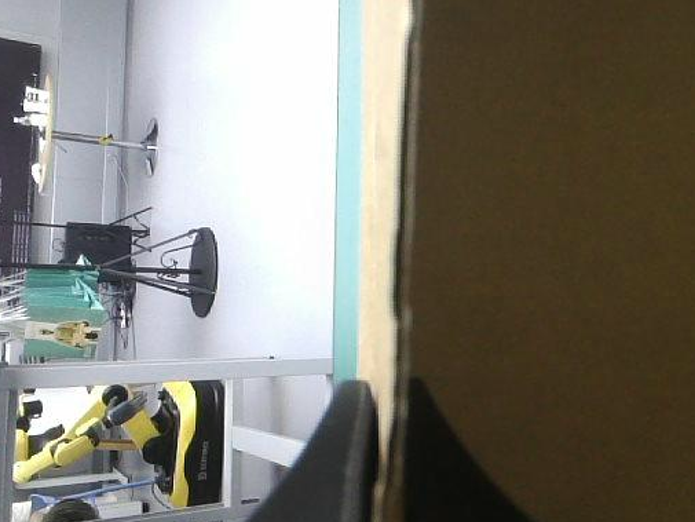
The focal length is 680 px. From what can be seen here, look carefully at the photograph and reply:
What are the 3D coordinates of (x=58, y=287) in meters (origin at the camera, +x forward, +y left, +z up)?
(3.601, 1.483, -0.134)

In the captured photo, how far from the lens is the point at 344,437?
0.095 m

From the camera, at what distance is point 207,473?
10.906 ft

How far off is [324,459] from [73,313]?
3.794m

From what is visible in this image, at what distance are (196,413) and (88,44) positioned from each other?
3.581 m

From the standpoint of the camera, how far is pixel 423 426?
0.097 meters

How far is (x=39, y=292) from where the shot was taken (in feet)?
11.624

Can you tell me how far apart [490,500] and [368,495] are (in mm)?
18

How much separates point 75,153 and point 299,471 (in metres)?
5.764

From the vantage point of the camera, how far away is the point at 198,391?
3.317m

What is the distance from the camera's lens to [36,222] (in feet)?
16.784

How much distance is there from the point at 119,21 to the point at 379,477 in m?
6.176

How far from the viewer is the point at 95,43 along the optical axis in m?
5.557

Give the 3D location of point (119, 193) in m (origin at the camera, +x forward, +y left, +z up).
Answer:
(5.514, 1.811, 0.538)

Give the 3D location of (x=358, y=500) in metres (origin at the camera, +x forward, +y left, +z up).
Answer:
(0.080, -0.001, -0.028)

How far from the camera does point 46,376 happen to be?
1.655 m

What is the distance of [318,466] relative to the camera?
8.8 cm
